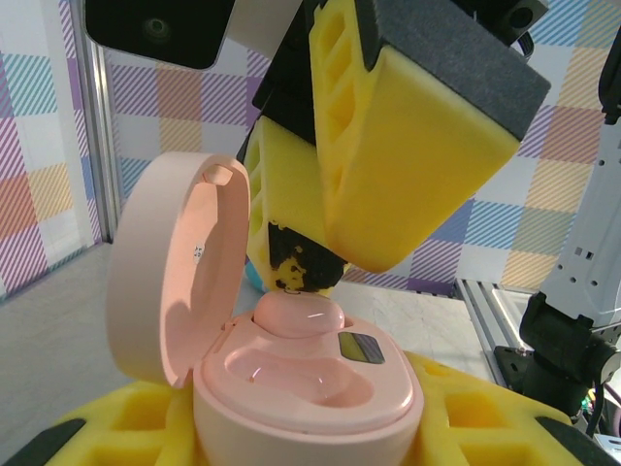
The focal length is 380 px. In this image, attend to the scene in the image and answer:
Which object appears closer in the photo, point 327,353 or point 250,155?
point 327,353

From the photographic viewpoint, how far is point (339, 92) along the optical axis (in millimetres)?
78

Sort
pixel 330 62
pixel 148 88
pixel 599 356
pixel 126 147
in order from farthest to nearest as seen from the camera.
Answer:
pixel 126 147
pixel 148 88
pixel 599 356
pixel 330 62

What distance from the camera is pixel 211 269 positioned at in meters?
0.095

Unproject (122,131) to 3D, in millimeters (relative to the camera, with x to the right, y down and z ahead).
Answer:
(-365, -206, 759)

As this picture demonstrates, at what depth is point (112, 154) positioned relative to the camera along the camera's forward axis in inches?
30.13

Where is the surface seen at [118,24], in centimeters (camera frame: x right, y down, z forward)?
(-5.7, -6.4, 11.5)

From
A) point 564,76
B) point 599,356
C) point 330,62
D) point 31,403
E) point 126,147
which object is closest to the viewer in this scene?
point 330,62

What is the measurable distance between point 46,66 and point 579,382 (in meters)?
0.870

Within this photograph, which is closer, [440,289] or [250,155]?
[250,155]

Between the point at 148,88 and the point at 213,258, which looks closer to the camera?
the point at 213,258

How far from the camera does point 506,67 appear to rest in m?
0.079

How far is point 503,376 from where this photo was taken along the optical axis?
0.509 metres

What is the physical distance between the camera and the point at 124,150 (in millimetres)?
774

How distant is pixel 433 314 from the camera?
633mm

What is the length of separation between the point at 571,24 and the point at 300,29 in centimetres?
67.0

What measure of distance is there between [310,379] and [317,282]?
0.130 feet

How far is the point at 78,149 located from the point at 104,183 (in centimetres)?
8.3

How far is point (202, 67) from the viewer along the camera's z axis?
13.2 cm

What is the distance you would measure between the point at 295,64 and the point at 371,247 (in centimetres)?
8.2

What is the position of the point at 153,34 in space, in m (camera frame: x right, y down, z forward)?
(-0.048, -0.064, 0.120)

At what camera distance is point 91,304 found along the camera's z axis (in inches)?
22.87
